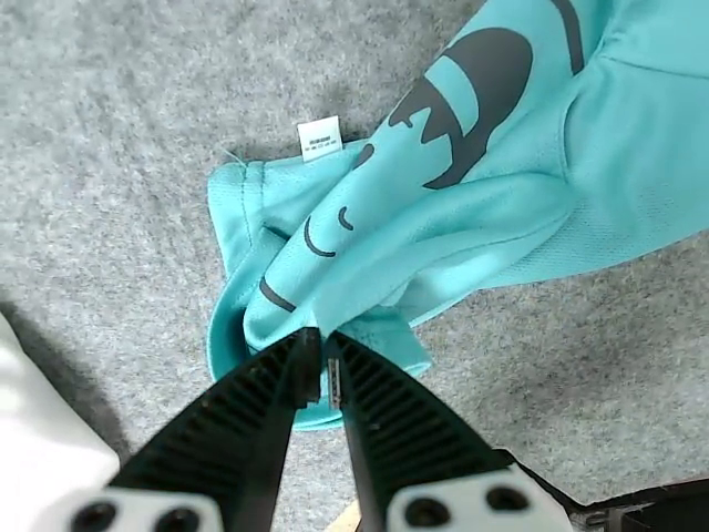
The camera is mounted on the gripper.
Suppose the image is mirrored across its horizontal midline. Is the shirt at pixel (500, 200) then left or right of centre?
Answer:
right
Suppose the right side of the image were blacked out. Would the part of the shirt at pixel (500, 200) be hidden?
Answer:
yes
